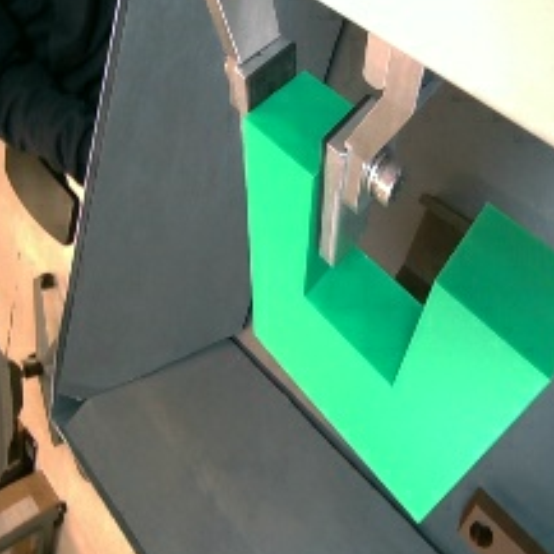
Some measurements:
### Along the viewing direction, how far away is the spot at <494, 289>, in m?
0.099 m

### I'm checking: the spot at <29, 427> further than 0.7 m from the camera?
yes

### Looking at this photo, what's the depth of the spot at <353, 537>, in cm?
41.2 cm

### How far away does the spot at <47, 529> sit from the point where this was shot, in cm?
136.7 cm

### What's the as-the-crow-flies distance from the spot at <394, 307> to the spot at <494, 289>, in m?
0.052 m

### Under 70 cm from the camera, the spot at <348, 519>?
yes

